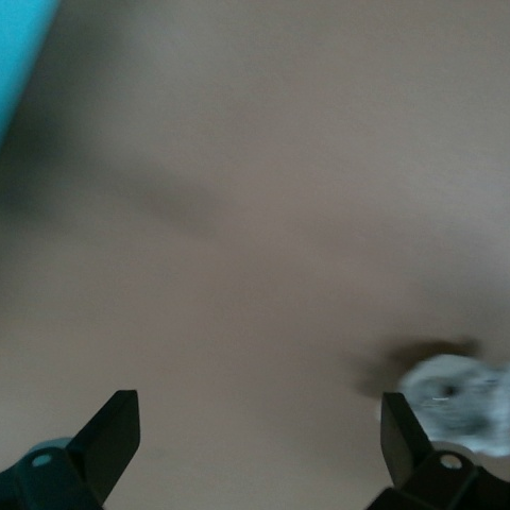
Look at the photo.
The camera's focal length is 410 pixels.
### Do I correct left or right to get aligned with the grey plush toy?
Right.

### Compute the distance along the gripper's forward axis from the finger tips to the grey plush toy.
184 millimeters.

